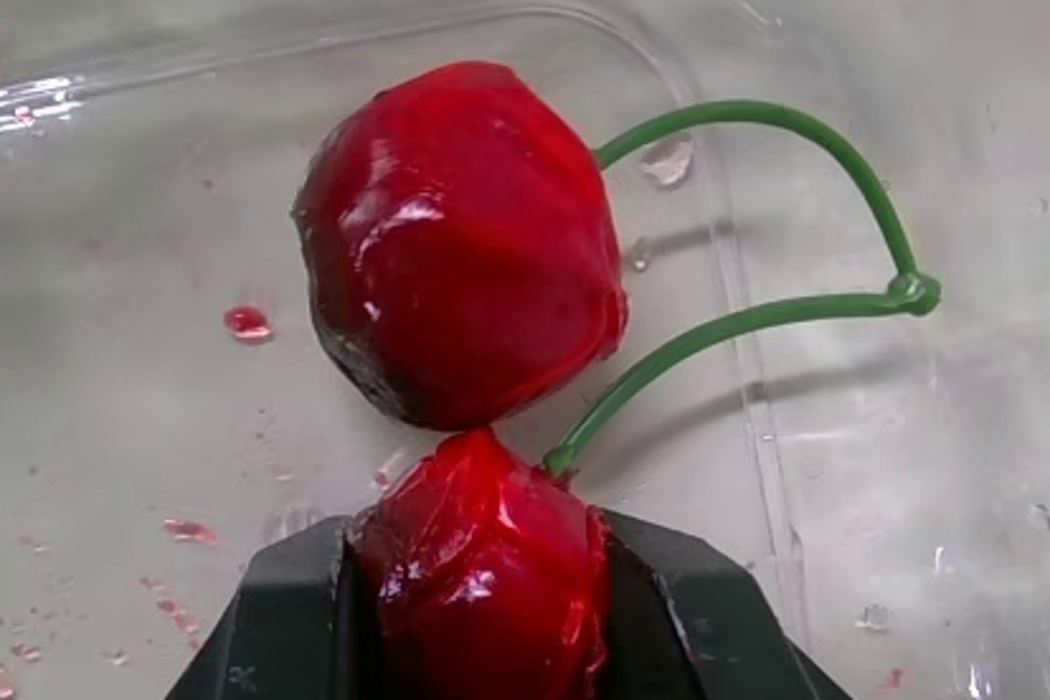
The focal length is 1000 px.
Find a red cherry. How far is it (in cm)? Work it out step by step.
Pixel: (460, 247)
Opposite edges: (384, 92), (528, 402)
Apparent size = √((528 - 384)² + (402 - 92)²) = 342 px
True size ≈ 3.0 cm
Depth = focal length × true size / apparent size = 1000 × 3.0 / 342 = 8.8 cm
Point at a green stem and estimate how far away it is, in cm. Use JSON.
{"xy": [916, 292], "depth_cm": 11.0}
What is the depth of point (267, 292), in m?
0.11
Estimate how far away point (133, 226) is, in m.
0.11
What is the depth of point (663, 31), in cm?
10.7
